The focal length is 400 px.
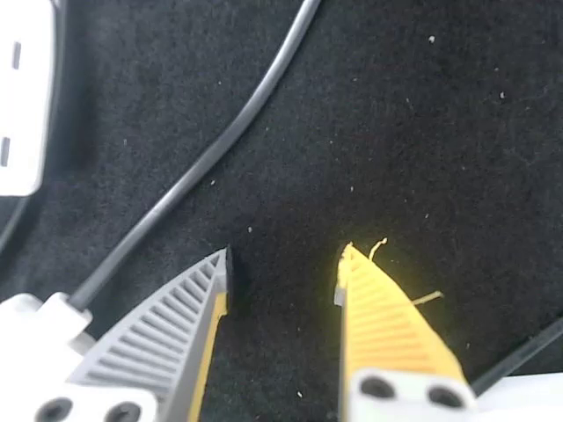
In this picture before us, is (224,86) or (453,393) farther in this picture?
(224,86)

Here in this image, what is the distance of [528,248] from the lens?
13.5 centimetres

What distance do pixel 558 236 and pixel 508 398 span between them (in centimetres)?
5.7

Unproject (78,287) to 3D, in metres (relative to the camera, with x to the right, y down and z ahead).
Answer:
(-0.052, 0.023, 0.110)

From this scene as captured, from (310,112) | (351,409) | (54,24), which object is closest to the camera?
(351,409)

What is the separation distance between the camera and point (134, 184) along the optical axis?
0.12m

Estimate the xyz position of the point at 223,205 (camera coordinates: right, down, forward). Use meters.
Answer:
(-0.015, 0.000, 0.121)

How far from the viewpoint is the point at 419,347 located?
0.277 ft

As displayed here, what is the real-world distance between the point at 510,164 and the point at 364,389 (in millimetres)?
95

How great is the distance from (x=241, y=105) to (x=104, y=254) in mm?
59

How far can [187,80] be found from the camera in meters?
0.12

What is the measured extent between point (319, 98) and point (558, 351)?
122 millimetres

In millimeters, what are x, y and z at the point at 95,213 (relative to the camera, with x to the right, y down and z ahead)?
(-51, 2, 117)

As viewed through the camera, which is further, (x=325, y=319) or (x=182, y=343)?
(x=325, y=319)

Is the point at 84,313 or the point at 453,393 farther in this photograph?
the point at 84,313

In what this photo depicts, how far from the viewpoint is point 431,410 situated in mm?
70

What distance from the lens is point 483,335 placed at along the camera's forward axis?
13.7cm

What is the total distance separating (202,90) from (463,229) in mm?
94

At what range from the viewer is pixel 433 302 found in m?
0.13

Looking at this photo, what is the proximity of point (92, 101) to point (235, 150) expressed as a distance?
0.04 m

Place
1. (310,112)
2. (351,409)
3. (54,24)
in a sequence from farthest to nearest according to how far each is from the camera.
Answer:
(310,112) → (54,24) → (351,409)

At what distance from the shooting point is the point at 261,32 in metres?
0.12

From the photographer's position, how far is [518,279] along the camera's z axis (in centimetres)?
13.6
